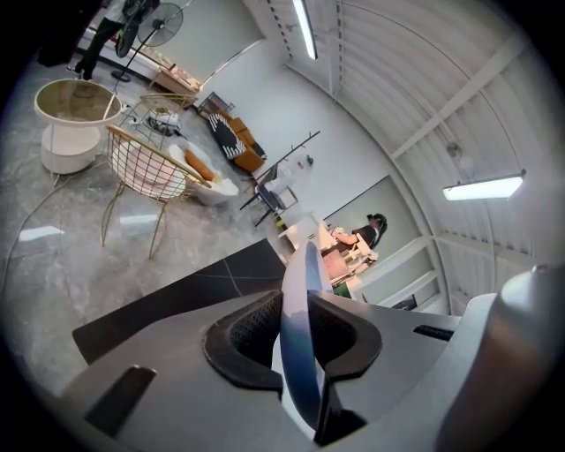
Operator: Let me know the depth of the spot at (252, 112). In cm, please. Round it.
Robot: 281 cm
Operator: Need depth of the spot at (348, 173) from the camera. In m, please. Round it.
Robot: 2.54 m
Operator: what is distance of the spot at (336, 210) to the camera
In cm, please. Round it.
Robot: 269 cm
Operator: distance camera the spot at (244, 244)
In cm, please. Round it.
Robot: 153 cm
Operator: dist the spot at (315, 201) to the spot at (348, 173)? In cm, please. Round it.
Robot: 91 cm
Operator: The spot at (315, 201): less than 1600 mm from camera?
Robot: no
